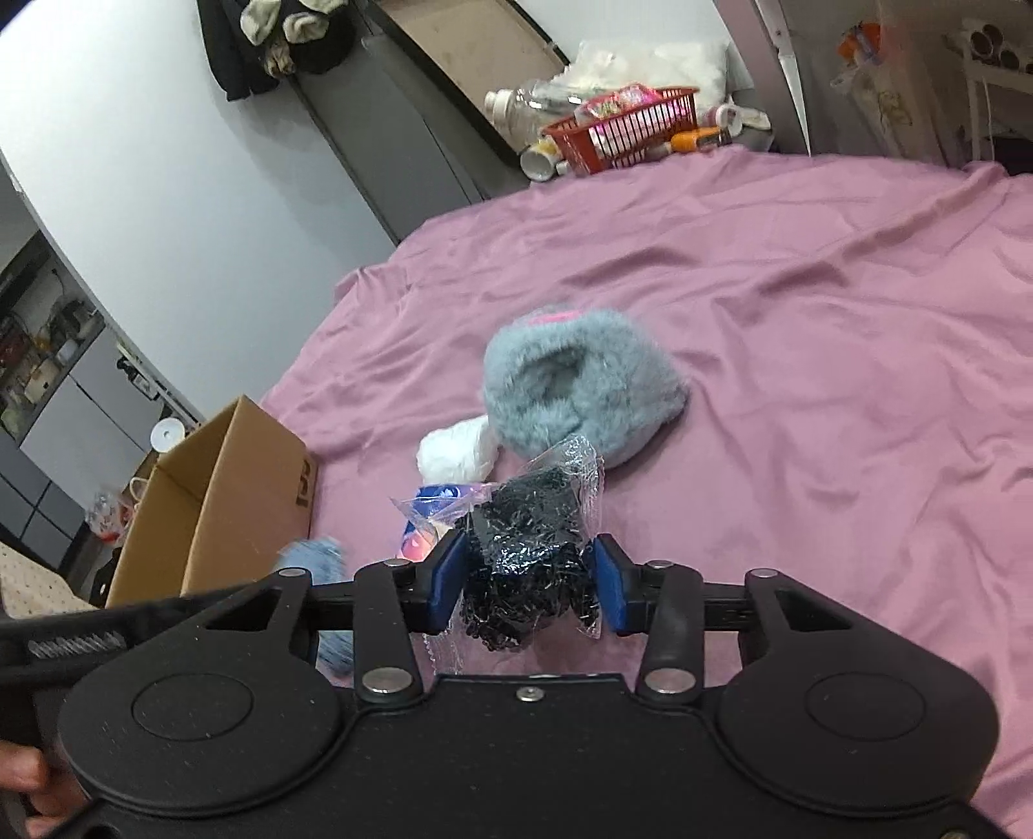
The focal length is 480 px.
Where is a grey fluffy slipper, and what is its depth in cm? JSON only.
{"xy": [581, 395], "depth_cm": 21.6}
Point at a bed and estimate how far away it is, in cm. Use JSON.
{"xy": [807, 337], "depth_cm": 23.2}
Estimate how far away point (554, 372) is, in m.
0.22
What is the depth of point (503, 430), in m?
0.23
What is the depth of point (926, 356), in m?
0.19
